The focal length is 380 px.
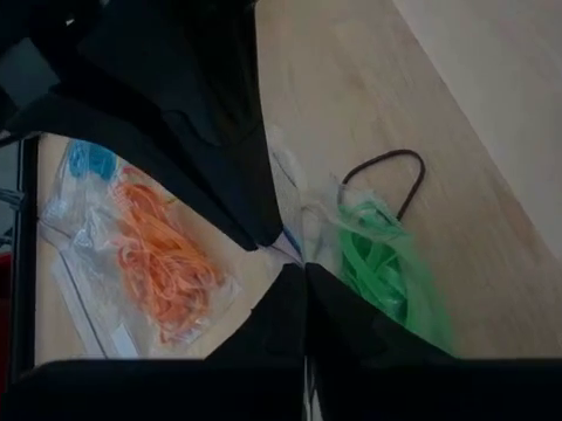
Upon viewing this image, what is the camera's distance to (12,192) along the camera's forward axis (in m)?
0.484

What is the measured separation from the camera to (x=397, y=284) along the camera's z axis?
21.9 centimetres

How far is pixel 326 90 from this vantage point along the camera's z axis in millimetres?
282

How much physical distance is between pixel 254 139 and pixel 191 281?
0.663ft

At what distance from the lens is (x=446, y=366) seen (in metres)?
0.038

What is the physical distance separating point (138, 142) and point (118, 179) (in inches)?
8.99

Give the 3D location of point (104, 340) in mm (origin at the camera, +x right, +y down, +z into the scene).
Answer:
(-159, 118, 337)

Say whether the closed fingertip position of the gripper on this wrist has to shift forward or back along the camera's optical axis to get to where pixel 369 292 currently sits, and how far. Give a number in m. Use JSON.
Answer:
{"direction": "forward", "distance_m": 0.117}

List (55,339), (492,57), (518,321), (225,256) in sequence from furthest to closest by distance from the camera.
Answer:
(55,339)
(225,256)
(492,57)
(518,321)

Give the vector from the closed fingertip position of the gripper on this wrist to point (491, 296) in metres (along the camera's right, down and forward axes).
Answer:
(0.099, 0.024, 0.084)

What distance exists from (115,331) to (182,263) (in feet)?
0.340

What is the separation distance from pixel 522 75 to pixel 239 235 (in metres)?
0.193

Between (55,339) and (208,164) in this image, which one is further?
(55,339)

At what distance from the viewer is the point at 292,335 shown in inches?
2.56

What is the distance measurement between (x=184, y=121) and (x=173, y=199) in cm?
25.1

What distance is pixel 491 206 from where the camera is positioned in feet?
0.670

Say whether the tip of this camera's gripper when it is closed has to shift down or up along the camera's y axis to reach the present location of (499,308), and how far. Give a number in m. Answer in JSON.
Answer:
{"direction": "down", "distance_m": 0.029}

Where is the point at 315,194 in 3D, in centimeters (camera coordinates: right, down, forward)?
(2.4, -1.1, 26.5)

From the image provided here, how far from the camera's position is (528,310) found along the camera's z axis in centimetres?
18.4

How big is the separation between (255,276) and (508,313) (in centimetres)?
15.7

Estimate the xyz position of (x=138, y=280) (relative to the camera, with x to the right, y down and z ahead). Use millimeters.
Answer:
(-117, 57, 309)

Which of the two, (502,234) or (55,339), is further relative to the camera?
(55,339)

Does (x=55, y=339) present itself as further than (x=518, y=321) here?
Yes

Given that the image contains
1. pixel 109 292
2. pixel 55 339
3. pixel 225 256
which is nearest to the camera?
pixel 225 256

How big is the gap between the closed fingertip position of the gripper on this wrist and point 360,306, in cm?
3.3

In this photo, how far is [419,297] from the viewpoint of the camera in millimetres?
211

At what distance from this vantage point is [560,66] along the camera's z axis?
20.3cm
